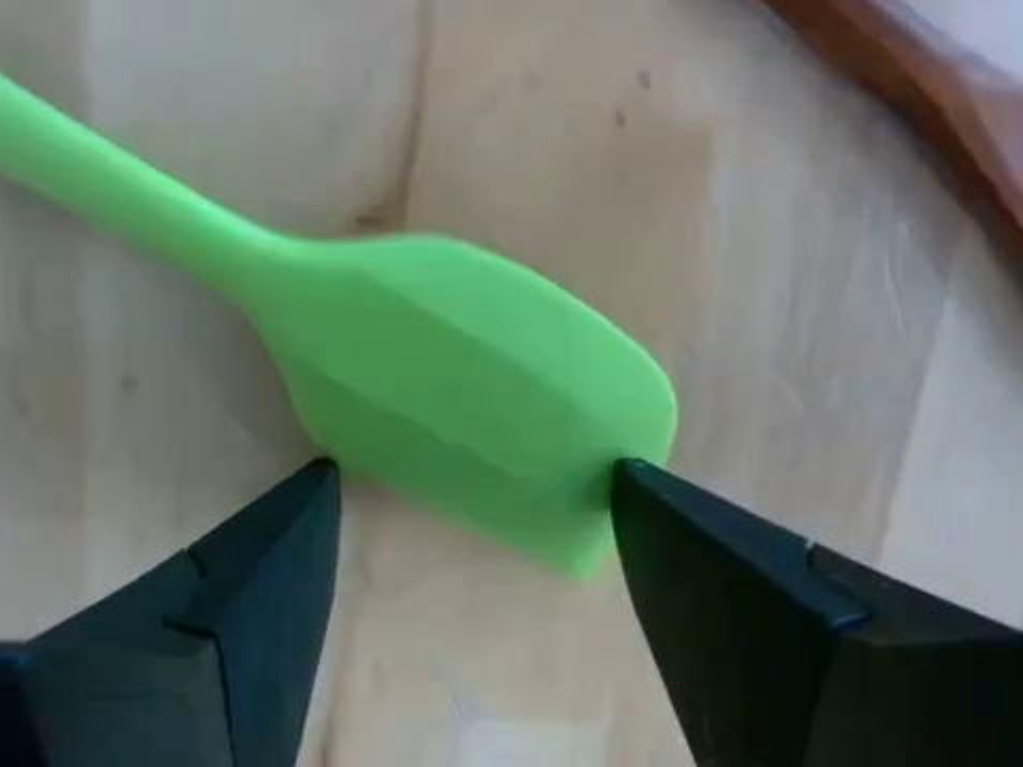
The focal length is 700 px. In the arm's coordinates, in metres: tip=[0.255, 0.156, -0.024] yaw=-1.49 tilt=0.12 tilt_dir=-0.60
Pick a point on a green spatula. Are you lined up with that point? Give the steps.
Green spatula: at (450, 405)
Going straight down, the gripper lands at: (491, 498)
Gap right in the image ≈ -0.008 m
Gap up in the image ≈ 0.021 m
Image right, in the arm's axes = (cos(yaw), sin(yaw)) = (cos(-1.49), sin(-1.49)) = (0.081, -0.997)
Image up, in the arm's axes = (-sin(yaw), cos(yaw)) = (0.997, 0.081)
Move = gap right · image right + gap up · image up = -0.008 · (0.081, -0.997) + 0.021 · (0.997, 0.081) = (0.020, 0.010) m
Goal = tip + move = (0.255, 0.156) + (0.020, 0.010) = (0.275, 0.166) m
Length of the move = √(0.020² + 0.010²) = 0.022 m
Lined up (within 0.02 m)? 0.022 ≥ 0.02, so no
